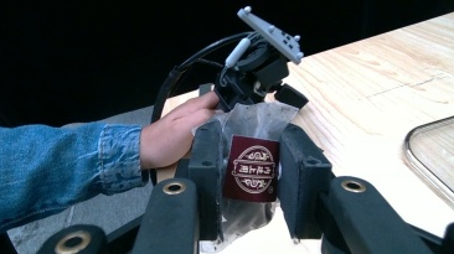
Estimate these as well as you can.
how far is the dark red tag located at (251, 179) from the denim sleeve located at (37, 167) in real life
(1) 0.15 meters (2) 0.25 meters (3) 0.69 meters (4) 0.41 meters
2
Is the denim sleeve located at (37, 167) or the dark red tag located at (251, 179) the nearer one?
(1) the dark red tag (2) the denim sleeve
1
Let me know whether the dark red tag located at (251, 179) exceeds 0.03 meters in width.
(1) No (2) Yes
1
